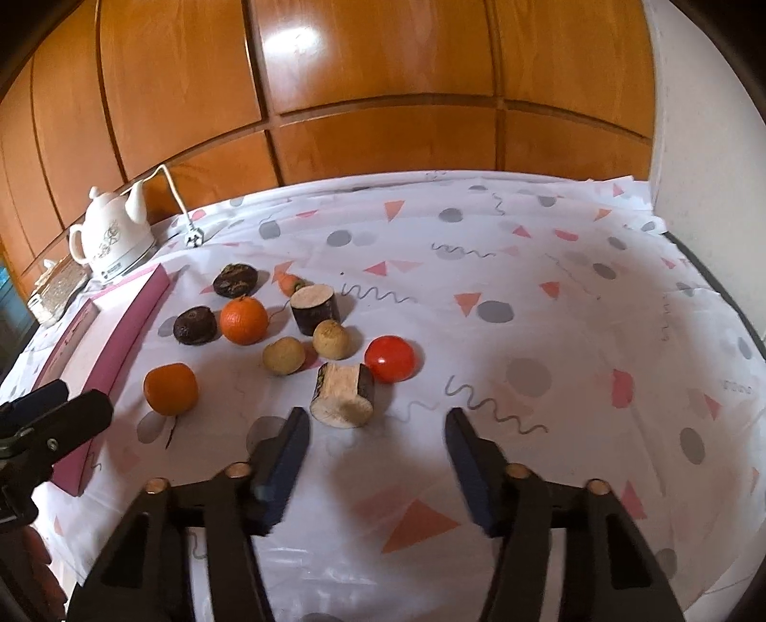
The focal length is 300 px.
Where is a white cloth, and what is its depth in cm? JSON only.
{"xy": [551, 268], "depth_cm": 25.5}
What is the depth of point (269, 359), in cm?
18.5
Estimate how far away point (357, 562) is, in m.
0.104
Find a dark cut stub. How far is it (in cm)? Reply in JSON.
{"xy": [316, 309], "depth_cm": 20.8}
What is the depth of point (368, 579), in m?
0.097
